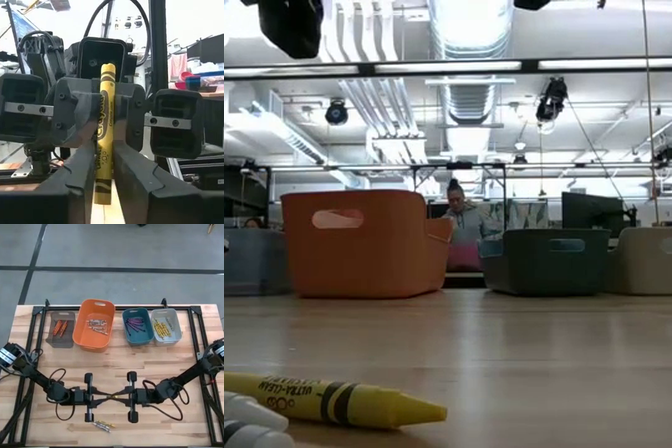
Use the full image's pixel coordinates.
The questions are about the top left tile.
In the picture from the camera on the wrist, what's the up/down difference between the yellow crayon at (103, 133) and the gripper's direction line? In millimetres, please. up 12
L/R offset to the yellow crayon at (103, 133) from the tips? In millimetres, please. left 1
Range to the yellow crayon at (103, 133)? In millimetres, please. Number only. 100
